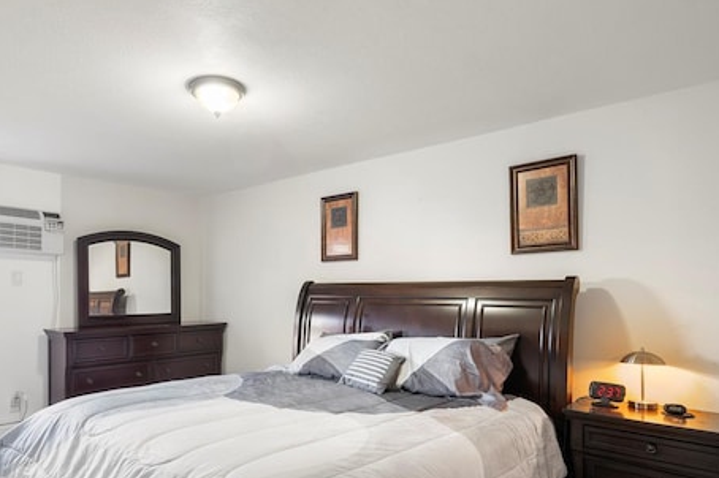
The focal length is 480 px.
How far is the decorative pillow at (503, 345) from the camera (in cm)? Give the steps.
Opposite edges: (481, 338), (519, 338)
Real span ≈ 21.9 cm
Apparent span = 519 - 481 = 38 px
Distance from the camera = focal length * real span / apparent span = 480 * 21.9 / 38 = 276.6 cm
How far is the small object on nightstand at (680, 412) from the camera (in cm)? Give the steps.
Opposite edges: (663, 411), (693, 415)
Real span ≈ 14.6 cm
Apparent span = sqrt((693 - 663)^2 + (415 - 411)^2) = 30 px
Distance from the camera = focal length * real span / apparent span = 480 * 14.6 / 30 = 233.6 cm
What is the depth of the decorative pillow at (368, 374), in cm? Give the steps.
Opposite edges: (350, 363), (396, 378)
Real span ≈ 27.7 cm
Apparent span = sqrt((396 - 350)^2 + (378 - 363)^2) = 48 px
Distance from the camera = focal length * real span / apparent span = 480 * 27.7 / 48 = 277.0 cm
